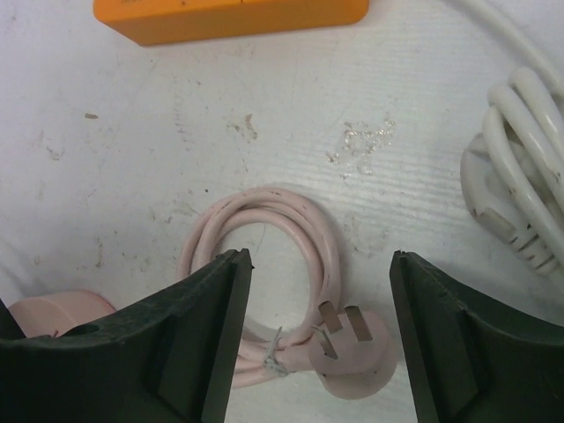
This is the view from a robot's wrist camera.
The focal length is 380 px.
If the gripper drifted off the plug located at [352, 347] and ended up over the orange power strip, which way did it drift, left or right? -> Left.
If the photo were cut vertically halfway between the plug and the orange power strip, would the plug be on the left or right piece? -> Right.
